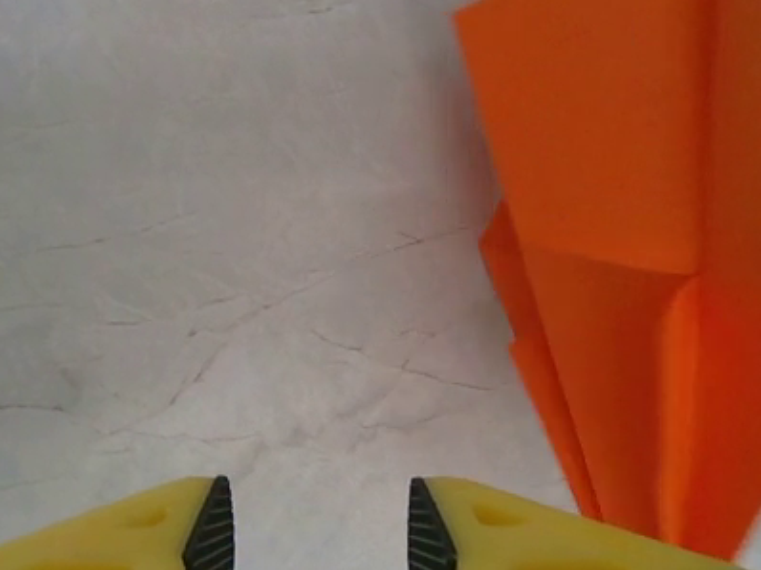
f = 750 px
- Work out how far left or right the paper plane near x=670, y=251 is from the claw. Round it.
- right: 9 cm
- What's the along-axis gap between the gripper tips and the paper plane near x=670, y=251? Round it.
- about 10 cm
